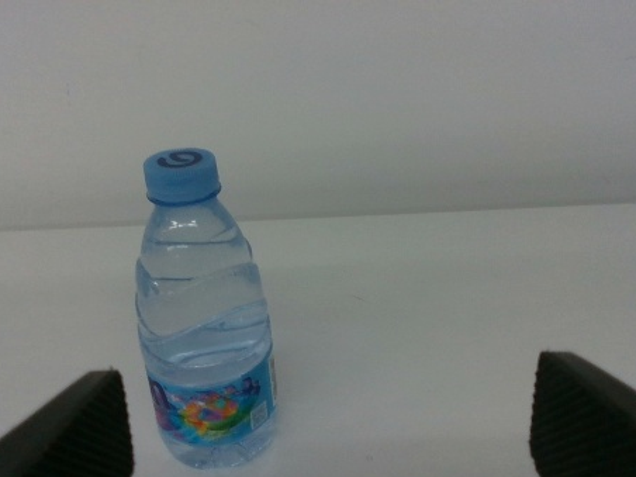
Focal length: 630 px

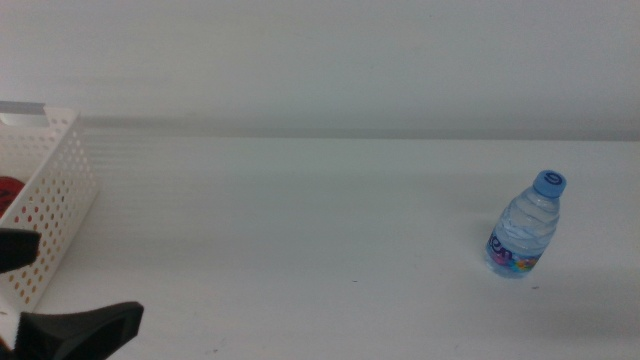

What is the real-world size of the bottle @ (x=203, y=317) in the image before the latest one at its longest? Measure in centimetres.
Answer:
16.0 cm.
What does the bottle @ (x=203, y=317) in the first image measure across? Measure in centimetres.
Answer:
Something like 5.9 cm.
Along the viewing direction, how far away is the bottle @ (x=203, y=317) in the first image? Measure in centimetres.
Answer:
28.9 cm, roughly.
